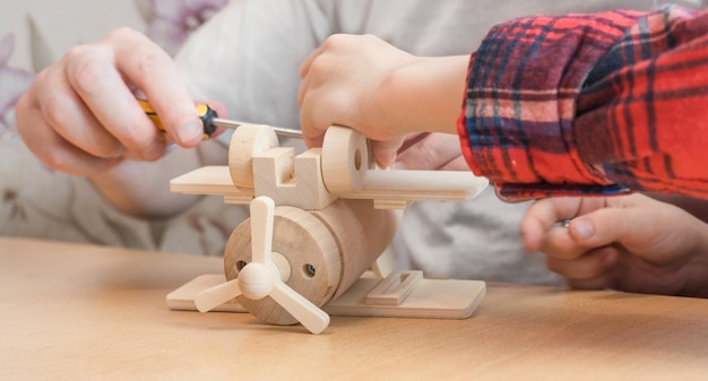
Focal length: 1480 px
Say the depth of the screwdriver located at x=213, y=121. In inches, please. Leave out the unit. 35.1
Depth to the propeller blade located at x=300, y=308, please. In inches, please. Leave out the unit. 30.4
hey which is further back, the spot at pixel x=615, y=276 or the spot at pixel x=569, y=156 spot at pixel x=615, y=276
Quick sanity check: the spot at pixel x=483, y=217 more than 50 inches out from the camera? No
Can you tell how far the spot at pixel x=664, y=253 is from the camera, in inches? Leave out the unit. 34.9
